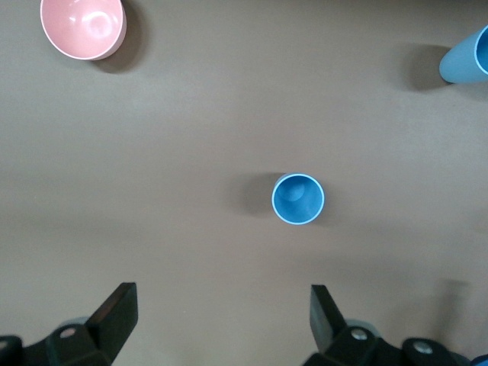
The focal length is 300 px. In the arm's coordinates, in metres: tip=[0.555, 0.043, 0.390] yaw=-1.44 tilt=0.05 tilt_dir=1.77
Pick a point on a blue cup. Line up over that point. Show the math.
Blue cup: pixel (299, 196)
Going straight down, the gripper lands at: (249, 190)
Gap right in the picture ~ 0.092 m
Gap up in the picture ~ -0.009 m
Picture right, in the arm's axes = (cos(yaw), sin(yaw)) = (cos(-1.44), sin(-1.44)) = (0.130, -0.991)
Picture up, in the arm's axes = (-sin(yaw), cos(yaw)) = (0.991, 0.130)
Move = gap right * picture right + gap up * picture up = 0.092 * (0.130, -0.991) + (-0.009) * (0.991, 0.130) = (0.003, -0.092) m
New position = tip + move = (0.555, 0.043) + (0.003, -0.092) = (0.558, -0.049) m
Length of the move = sqrt(0.003**2 + (-0.092)**2) = 0.092 m
Lined up already (within 0.02 m)? 0.092 >= 0.02, so no
